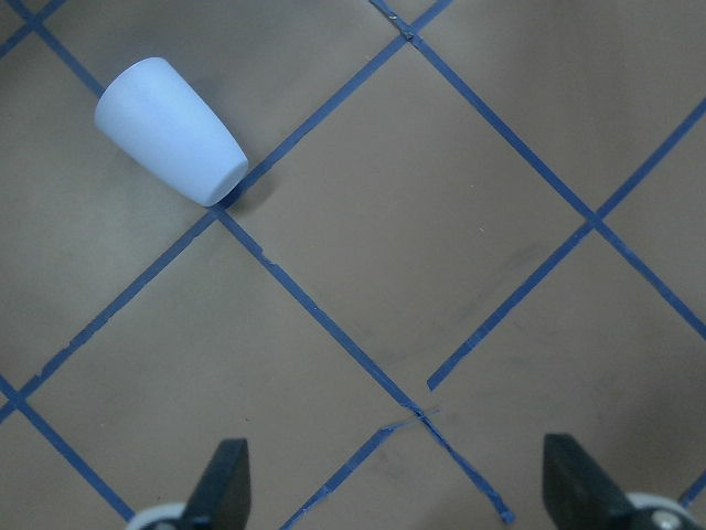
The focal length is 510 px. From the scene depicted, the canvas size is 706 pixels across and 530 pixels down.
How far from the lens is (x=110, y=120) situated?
15.44 inches

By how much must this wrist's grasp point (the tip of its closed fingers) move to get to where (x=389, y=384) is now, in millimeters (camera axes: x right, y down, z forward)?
(19, 46, 293)

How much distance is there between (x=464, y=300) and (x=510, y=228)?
7.8cm

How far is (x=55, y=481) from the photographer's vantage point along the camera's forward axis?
0.438m

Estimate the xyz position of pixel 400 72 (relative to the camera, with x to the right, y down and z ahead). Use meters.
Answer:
(0.043, -0.178, 0.469)

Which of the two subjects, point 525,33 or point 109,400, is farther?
point 525,33

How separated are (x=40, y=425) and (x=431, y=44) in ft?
1.590

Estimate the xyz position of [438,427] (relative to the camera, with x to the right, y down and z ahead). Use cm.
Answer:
(7.4, 14.2, 45.2)

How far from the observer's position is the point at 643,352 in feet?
1.516

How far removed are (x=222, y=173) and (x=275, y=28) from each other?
0.529 ft

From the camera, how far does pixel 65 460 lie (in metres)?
0.439

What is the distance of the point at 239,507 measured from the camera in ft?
0.445

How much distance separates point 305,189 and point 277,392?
182mm

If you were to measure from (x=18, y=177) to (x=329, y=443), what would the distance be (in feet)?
1.187

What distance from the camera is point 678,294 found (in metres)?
0.466

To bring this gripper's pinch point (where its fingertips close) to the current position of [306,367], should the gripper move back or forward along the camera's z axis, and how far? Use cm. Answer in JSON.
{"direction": "forward", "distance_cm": 29.1}

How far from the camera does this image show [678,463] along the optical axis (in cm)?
45.8

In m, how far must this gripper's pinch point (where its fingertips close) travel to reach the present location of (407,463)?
0.313

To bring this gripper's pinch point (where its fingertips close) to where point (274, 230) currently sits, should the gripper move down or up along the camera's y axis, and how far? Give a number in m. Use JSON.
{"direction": "up", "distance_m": 0.090}

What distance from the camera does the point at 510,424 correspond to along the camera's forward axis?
1.491ft

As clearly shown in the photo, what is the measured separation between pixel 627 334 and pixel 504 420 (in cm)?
13.6

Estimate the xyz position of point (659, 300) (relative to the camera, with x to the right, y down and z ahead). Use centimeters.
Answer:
(27.7, 3.1, 46.5)

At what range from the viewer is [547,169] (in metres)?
0.469
